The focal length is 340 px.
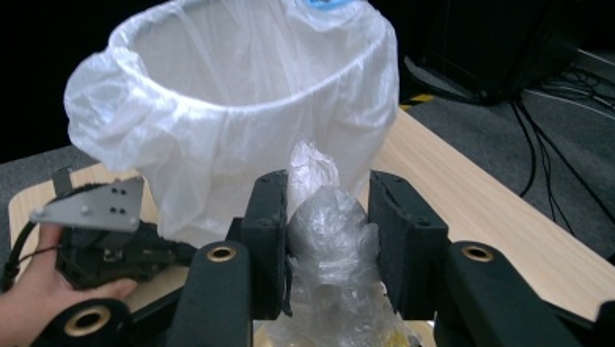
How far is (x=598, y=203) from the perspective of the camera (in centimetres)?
130.3

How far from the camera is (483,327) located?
5.4 cm

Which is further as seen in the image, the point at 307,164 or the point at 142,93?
the point at 142,93

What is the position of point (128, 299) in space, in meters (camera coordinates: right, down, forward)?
(-0.192, 0.135, 0.359)

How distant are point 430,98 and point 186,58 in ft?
5.198

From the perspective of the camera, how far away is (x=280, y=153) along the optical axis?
0.223m

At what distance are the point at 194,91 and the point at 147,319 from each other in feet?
1.103

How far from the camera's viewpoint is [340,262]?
3.66 inches

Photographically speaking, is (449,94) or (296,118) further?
(449,94)

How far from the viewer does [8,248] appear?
107.4 cm

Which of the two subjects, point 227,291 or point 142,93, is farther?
point 142,93

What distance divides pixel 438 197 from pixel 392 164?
8.1 centimetres

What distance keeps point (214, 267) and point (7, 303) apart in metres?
0.346

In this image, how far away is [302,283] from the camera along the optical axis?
9.3cm

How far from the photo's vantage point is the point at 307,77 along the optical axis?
1.258ft

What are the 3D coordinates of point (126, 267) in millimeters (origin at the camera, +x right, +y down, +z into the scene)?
(-163, 85, 301)

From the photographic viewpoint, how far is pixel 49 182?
46.5 cm
